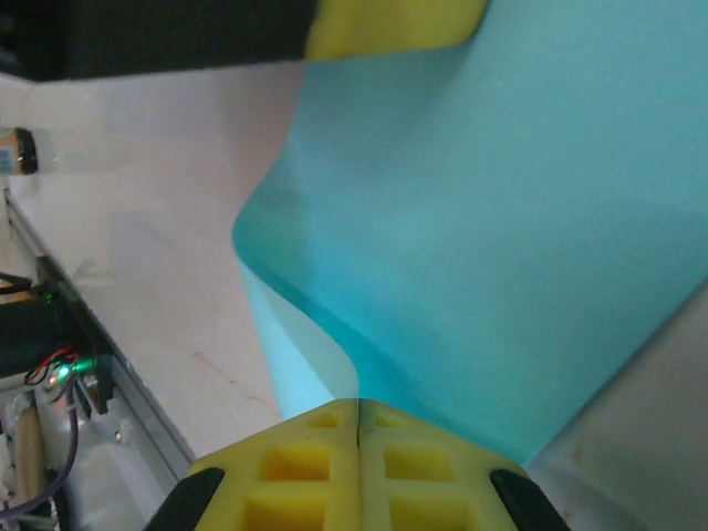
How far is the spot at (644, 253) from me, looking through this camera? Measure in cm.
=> about 7.1 centimeters
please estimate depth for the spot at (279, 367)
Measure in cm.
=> about 15.3 centimeters
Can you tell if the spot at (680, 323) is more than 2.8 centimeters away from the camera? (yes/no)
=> yes
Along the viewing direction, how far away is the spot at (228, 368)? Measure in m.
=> about 0.189 meters
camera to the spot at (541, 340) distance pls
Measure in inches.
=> about 3.4 inches
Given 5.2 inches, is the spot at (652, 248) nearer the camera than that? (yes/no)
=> yes
